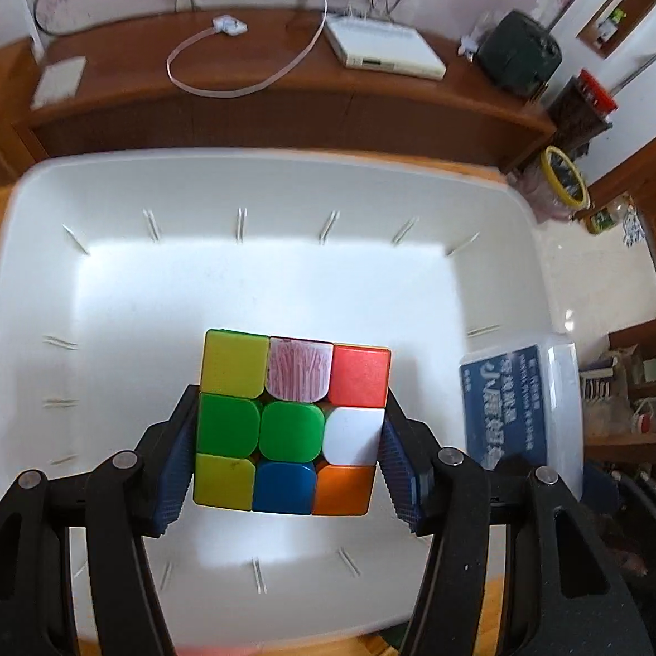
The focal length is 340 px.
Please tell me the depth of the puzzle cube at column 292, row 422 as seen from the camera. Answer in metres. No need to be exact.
0.09 metres.

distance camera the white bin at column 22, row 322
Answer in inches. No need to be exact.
6 inches.

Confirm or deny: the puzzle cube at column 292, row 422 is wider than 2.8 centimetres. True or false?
False.

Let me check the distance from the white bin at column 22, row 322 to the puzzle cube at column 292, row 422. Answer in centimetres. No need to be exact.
15 centimetres.

